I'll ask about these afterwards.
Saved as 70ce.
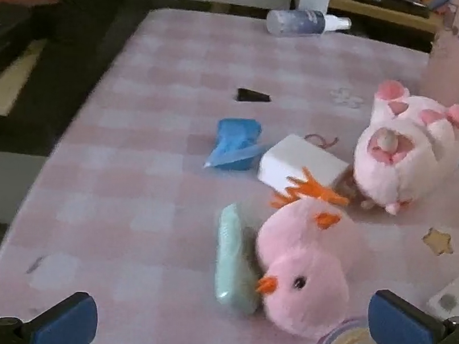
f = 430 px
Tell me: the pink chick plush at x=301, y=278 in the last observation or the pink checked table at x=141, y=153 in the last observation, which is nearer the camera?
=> The pink chick plush.
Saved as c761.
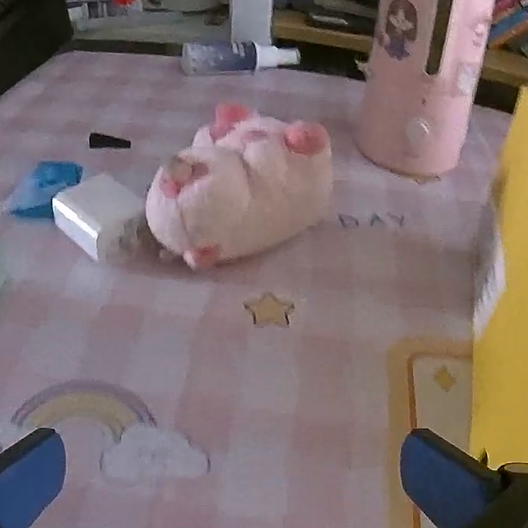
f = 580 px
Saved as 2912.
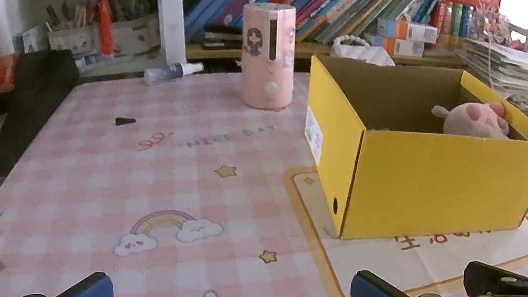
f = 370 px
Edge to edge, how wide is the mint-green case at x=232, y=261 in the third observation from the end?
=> 0.022 m.
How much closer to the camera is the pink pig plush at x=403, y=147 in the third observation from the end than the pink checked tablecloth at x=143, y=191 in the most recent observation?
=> 0.143 m.
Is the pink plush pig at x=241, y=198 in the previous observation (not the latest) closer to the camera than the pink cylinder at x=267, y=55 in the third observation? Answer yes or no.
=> Yes.
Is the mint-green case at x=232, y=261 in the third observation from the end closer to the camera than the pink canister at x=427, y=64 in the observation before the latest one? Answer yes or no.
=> Yes.
